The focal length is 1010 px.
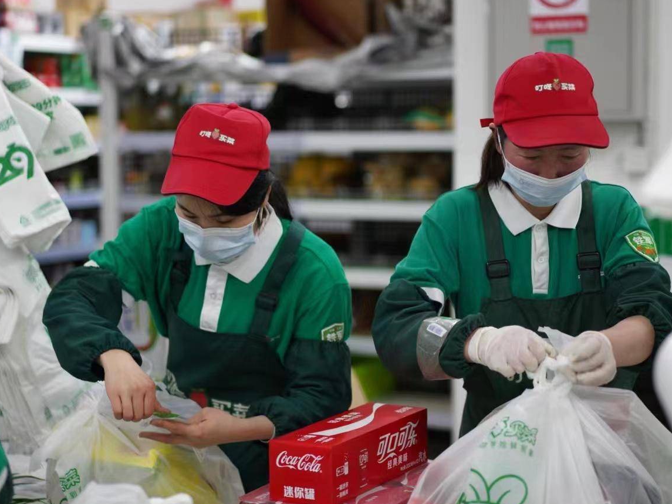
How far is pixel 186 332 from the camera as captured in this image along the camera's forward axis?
2.22m

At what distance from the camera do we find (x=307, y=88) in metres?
5.23

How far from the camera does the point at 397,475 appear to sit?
1880mm

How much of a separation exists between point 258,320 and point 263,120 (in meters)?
0.42

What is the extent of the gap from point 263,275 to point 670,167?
1.25 m

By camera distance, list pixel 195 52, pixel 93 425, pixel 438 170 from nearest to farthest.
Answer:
1. pixel 93 425
2. pixel 438 170
3. pixel 195 52

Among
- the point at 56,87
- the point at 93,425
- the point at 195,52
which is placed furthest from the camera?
the point at 56,87

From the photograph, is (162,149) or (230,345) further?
(162,149)

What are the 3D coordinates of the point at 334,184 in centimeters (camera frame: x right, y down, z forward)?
(-1, -34, 511)

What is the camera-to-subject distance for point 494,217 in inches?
80.2

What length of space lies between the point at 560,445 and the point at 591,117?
686 mm

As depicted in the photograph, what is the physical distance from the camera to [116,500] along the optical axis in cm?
144

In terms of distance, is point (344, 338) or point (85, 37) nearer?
point (344, 338)

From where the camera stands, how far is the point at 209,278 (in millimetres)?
2206

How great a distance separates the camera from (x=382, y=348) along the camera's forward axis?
6.41 ft

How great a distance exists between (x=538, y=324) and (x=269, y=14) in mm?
3472

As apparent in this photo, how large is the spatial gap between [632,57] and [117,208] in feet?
9.59

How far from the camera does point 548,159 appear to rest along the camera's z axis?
197cm

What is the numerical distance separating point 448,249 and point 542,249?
0.19 meters

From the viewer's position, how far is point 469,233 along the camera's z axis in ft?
6.76

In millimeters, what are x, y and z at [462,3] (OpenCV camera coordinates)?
(544, -1066, 4315)

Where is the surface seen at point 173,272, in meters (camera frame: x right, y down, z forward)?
(-0.36, 0.05, 2.25)

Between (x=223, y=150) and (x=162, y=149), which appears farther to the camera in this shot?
(x=162, y=149)
